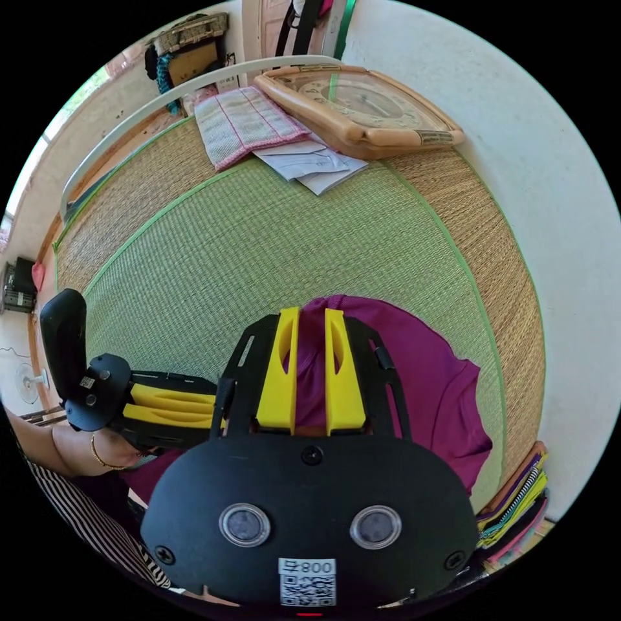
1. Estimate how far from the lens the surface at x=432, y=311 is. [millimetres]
184 millimetres
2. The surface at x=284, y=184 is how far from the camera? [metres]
0.182 metres
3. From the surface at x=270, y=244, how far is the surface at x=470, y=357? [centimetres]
28.8 centimetres
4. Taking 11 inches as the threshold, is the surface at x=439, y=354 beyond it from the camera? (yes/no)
No
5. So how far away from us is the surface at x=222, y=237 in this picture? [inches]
6.8 inches
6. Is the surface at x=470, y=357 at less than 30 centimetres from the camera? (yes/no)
Yes
